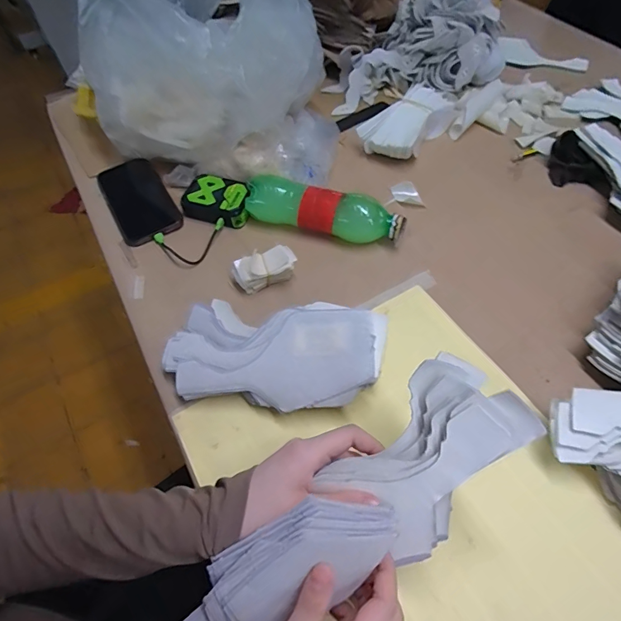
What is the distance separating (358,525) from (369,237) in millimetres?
345

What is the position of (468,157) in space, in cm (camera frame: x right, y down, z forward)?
(23.6, -22.9, 60.5)

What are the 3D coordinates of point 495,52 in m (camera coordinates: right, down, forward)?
(0.297, -0.414, 0.650)

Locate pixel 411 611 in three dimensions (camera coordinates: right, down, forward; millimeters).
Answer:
(80, 238, 320)

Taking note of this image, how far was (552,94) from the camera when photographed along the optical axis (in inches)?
25.30

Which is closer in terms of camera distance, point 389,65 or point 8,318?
point 389,65

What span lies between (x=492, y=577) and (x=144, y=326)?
41.6 cm

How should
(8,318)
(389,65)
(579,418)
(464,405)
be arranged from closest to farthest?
(464,405), (579,418), (389,65), (8,318)

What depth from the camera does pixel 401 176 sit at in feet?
1.96

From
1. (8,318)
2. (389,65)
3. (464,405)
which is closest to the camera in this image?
(464,405)

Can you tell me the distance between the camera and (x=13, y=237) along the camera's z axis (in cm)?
149.6

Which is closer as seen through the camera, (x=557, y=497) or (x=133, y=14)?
(x=557, y=497)

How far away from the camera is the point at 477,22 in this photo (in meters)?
0.64

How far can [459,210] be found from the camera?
21.96 inches

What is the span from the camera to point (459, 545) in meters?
0.34

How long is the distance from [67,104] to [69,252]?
0.88 meters

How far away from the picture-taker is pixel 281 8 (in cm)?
42.8

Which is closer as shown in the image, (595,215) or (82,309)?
(595,215)

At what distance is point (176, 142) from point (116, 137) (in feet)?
0.28

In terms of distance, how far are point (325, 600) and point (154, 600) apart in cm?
21.2

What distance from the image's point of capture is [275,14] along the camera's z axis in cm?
42.9

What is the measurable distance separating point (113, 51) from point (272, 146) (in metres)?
0.22

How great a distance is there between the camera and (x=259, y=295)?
0.49 m
